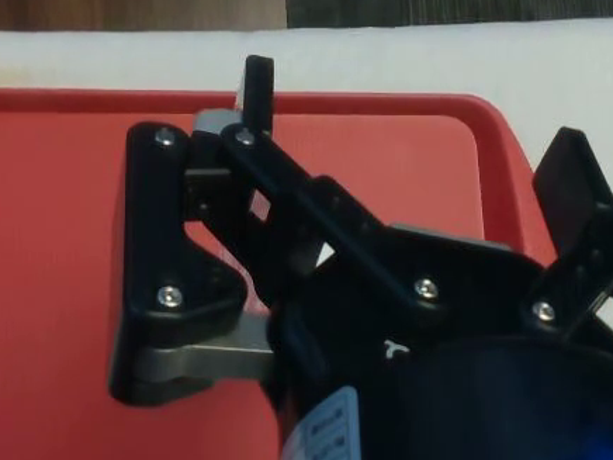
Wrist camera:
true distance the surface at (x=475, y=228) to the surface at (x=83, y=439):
27.2 cm.
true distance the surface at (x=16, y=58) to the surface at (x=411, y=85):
25.0 cm.
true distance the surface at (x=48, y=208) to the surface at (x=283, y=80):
16.6 cm.
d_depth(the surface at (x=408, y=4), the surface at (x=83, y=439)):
93.9 cm.
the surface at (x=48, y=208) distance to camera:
51.3 cm.
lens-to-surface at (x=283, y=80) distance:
55.0 cm.
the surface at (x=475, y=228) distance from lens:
55.0 cm.
